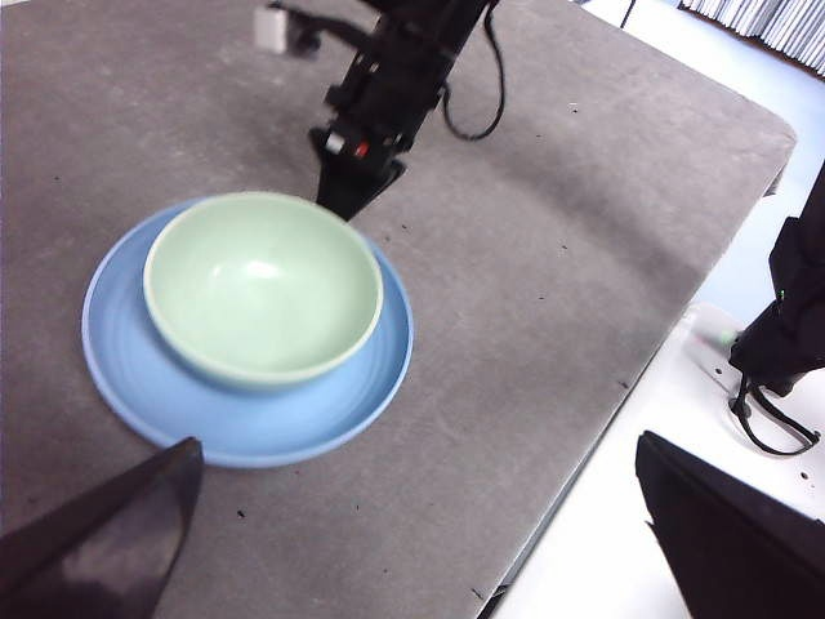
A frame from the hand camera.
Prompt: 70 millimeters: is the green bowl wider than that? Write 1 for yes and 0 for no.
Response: 1

